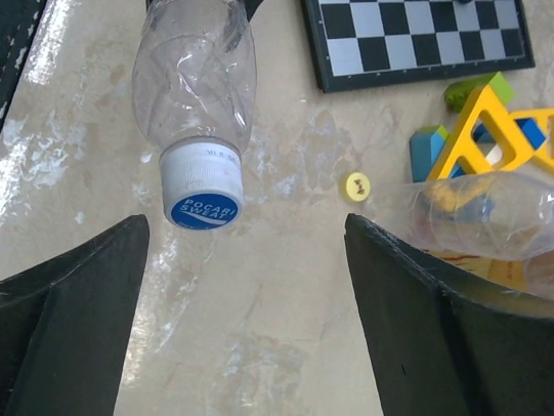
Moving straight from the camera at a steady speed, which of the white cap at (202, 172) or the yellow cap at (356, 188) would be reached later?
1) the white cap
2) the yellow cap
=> 2)
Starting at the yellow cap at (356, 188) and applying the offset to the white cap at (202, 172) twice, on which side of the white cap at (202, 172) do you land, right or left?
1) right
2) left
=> 2)
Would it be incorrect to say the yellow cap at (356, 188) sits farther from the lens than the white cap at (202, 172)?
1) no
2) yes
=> 1)
